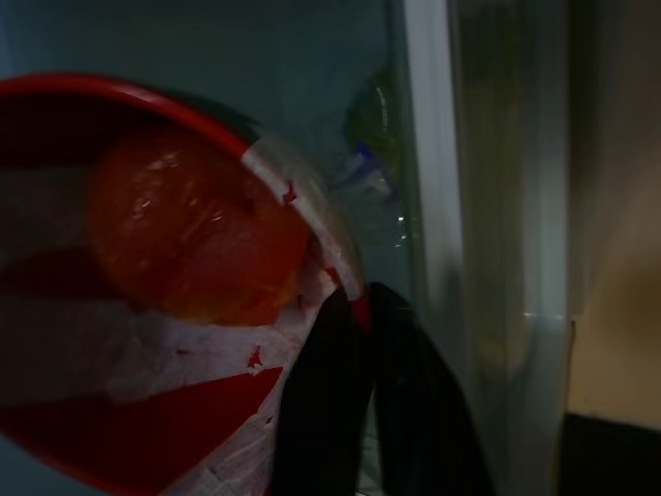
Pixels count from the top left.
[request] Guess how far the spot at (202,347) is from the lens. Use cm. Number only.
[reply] 15.4
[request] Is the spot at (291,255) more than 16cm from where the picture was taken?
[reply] no
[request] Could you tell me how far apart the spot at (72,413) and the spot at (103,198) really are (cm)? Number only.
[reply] 7.4
